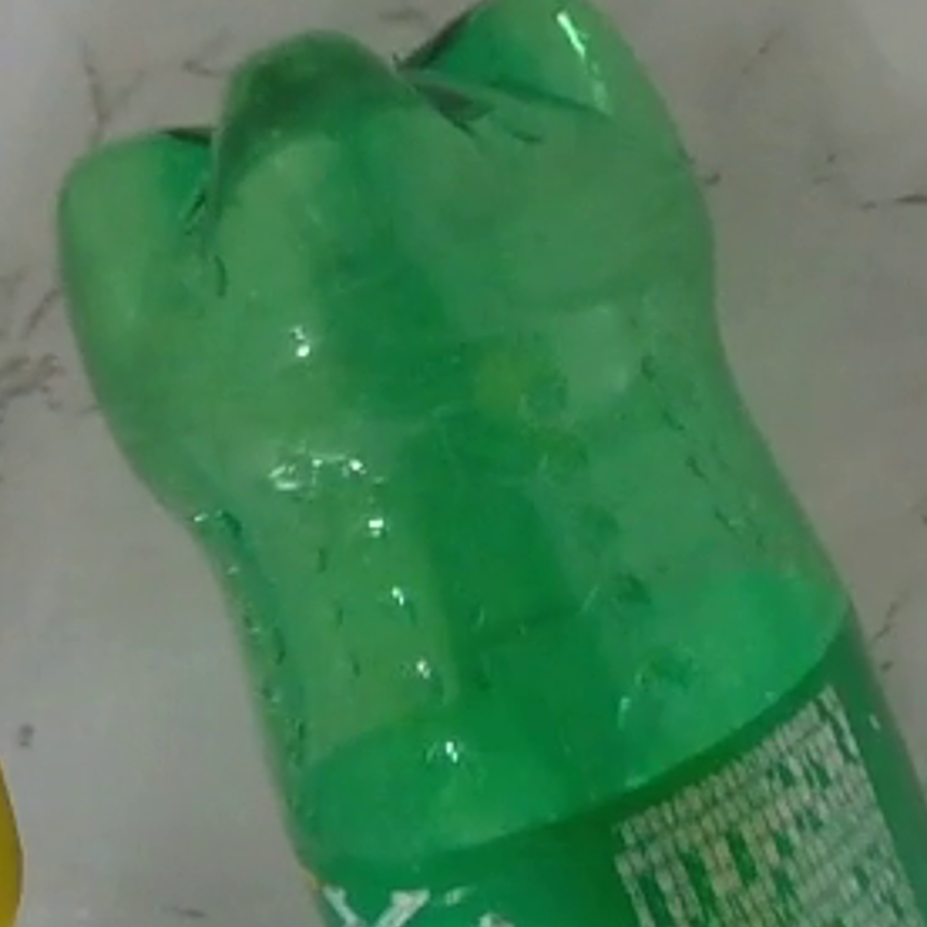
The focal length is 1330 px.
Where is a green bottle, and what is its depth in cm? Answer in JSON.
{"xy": [623, 854], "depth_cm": 10.7}
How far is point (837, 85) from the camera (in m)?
0.164
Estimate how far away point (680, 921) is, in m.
0.107
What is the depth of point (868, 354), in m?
0.166
